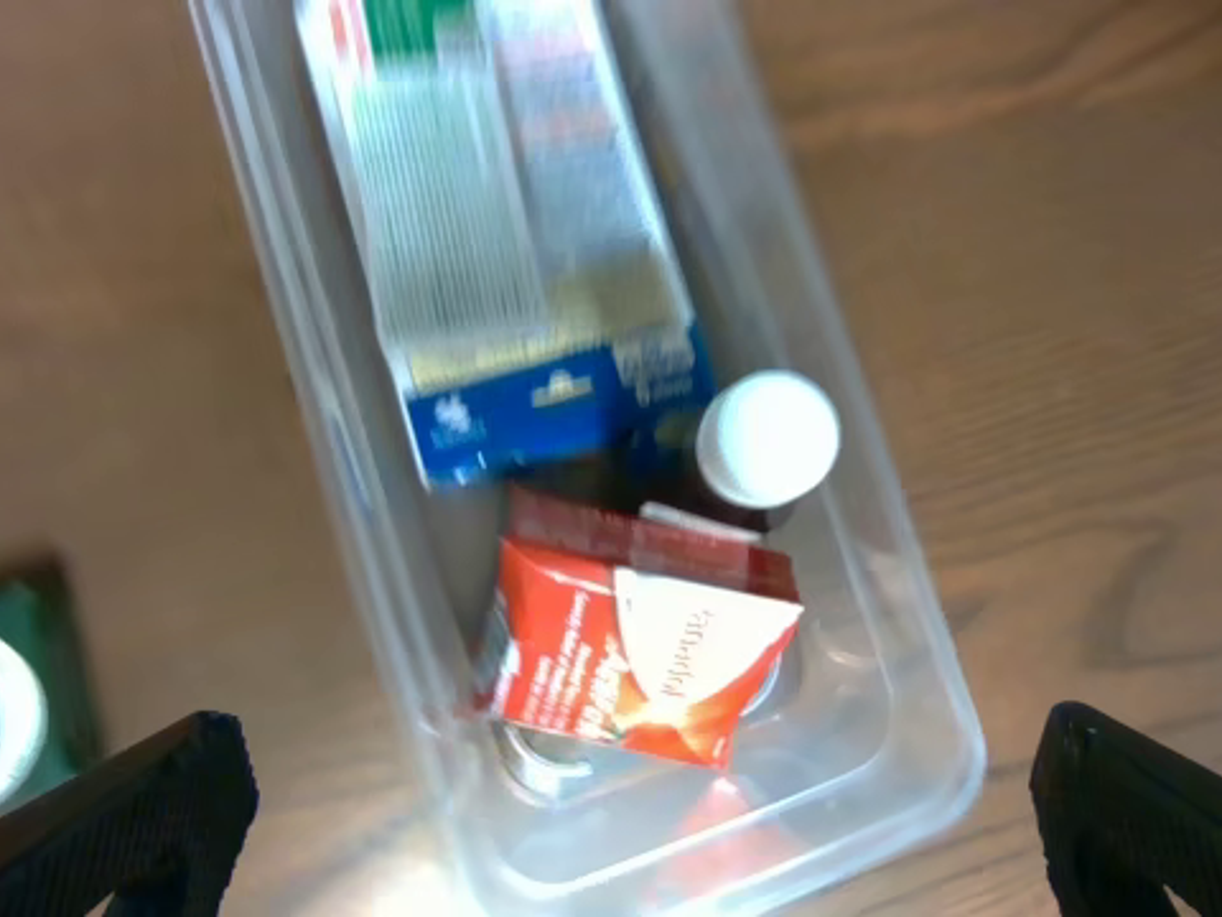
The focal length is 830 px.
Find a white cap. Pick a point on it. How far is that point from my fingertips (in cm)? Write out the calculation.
Where the fingertips would meet: at (614, 752), depth ≈ 9.5 cm
White cap: at (772, 429), depth ≈ 19.1 cm
Ahead = object depth − fingertip depth = 19.1 − 9.5 = 9.6 cm
Right of the fingertips ≈ 3.5 cm
Down from the fingertips ≈ -4.1 cm
Straight-line distance = √(ahead² + right² + down²) = √(9.6² + 3.5² + (-4.1)²) = 11.0 cm
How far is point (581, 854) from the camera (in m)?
0.281
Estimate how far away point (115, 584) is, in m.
0.273
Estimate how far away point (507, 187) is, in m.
0.245
